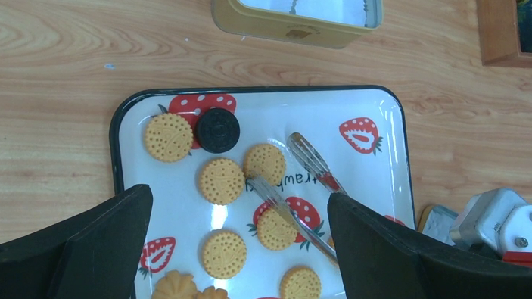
Input: Suppose a robot drags the golden cookie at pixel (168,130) a little to the right. Relative to the image, is that away from the centre or toward the centre?
Output: toward the centre
Input: If someone said the camera shows the golden cookie on the gripper's left, would you disagree or agree?
Output: agree
